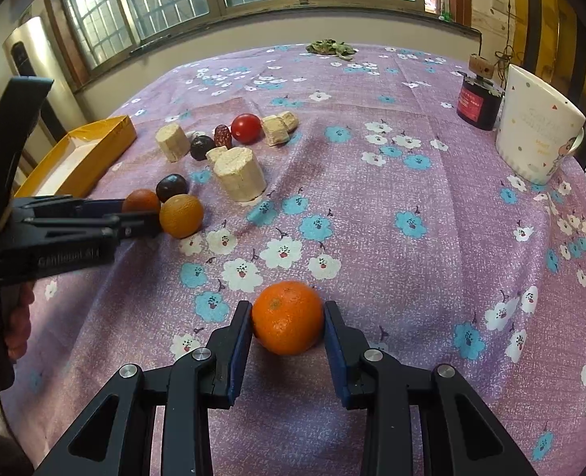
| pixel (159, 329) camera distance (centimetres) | 12.9 |
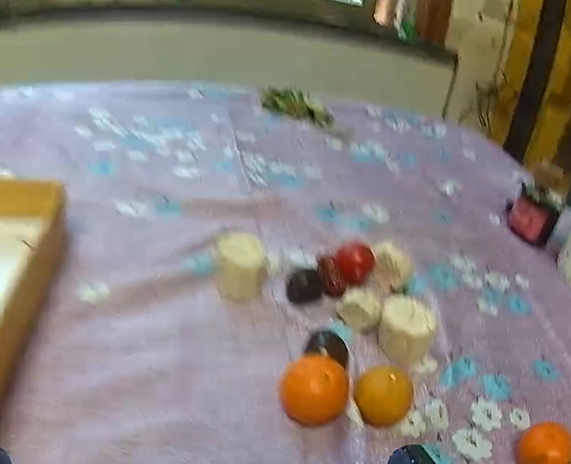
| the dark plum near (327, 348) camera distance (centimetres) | 24.0 |
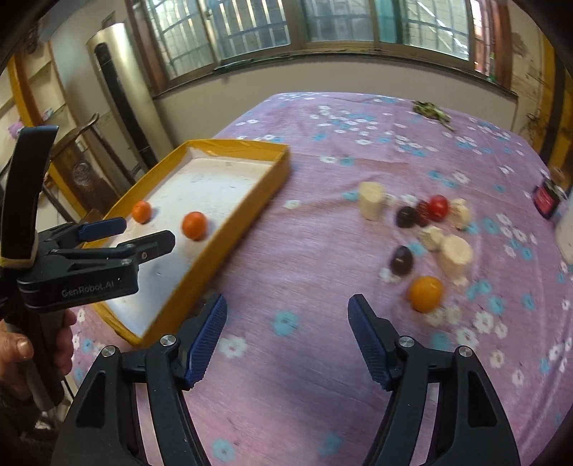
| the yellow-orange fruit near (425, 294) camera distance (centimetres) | 14.8 |
